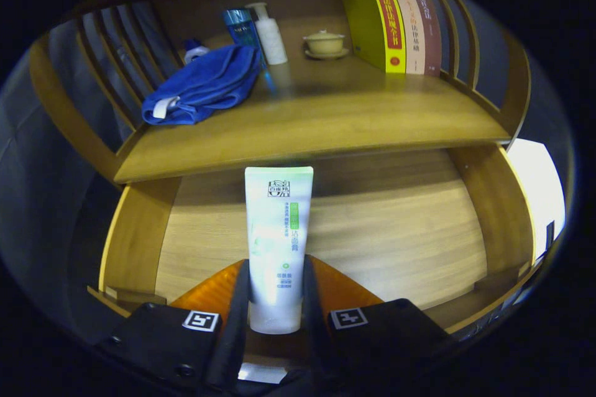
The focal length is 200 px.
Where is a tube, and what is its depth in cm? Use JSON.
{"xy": [278, 184], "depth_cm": 11.2}
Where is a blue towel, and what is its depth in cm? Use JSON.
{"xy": [211, 84], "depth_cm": 22.5}
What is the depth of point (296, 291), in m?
0.108
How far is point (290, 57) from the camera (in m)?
0.372
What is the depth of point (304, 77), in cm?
28.4
